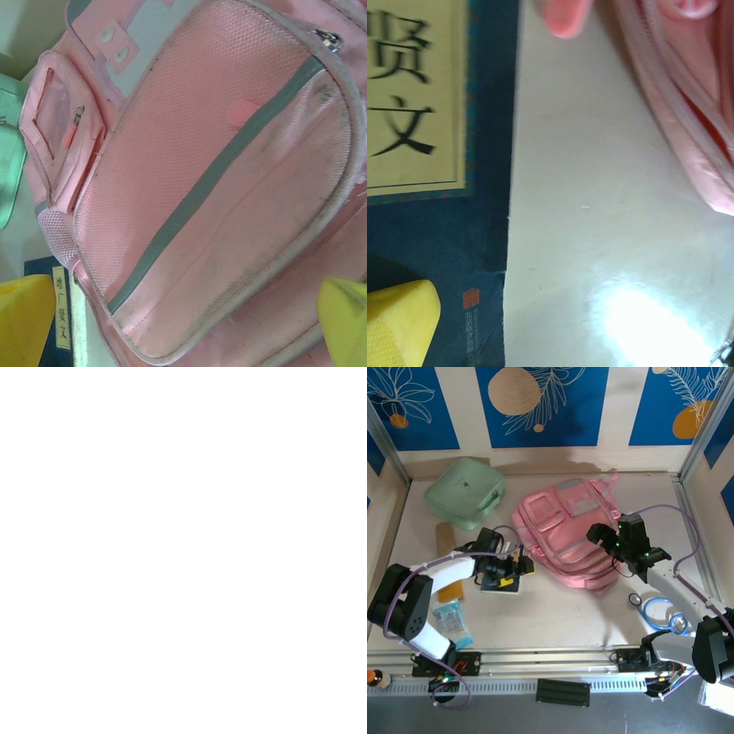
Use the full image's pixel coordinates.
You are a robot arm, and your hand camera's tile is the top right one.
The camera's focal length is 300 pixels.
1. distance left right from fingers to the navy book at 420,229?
Left: 0.053 m.
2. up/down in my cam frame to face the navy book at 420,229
Up.
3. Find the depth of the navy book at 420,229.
Around 0.095 m.
